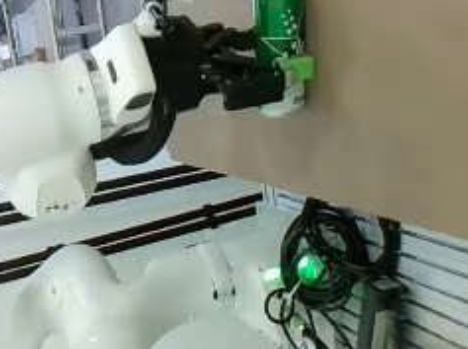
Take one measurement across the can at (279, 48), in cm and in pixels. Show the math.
Physical size ≈ 5.1 cm
Edge pixels: (255, 48), (305, 48)
Size in pixels = 305 - 255 = 50 px
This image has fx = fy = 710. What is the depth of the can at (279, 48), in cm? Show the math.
Distance = focal length · physical size / size in pixels = 710 · 5.1 / 50 = 72.4 cm
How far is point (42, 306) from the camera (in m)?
0.954
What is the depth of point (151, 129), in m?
0.658
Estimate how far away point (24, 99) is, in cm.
62.3
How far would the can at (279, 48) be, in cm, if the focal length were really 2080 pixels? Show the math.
Distance = focal length · physical size / size in pixels = 2080 · 5.1 / 50 = 212.2 cm
